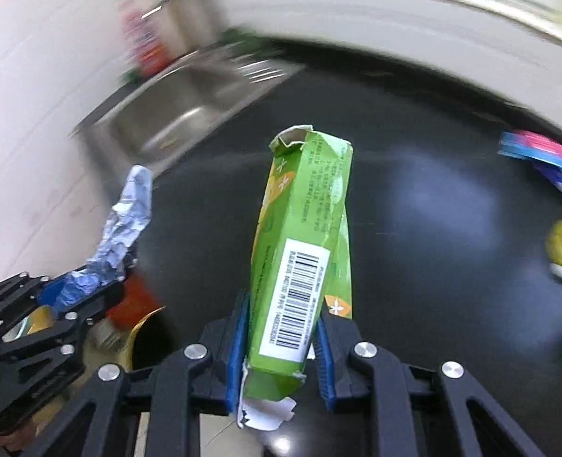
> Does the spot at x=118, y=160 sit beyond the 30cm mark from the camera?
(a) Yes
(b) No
a
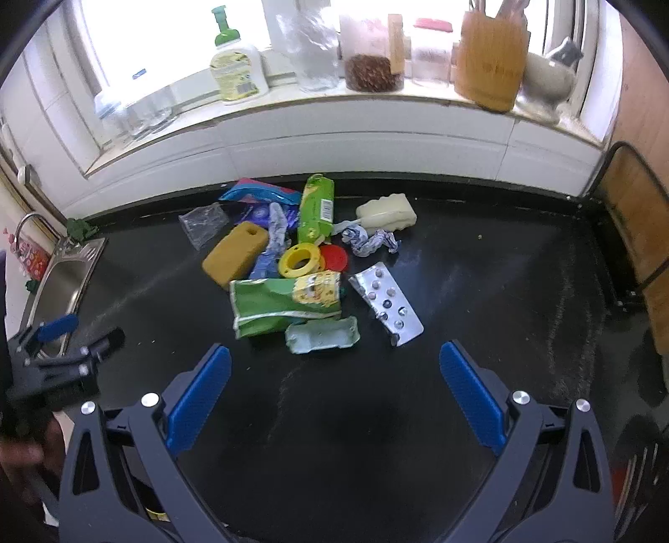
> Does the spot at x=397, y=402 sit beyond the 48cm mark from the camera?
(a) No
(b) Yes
a
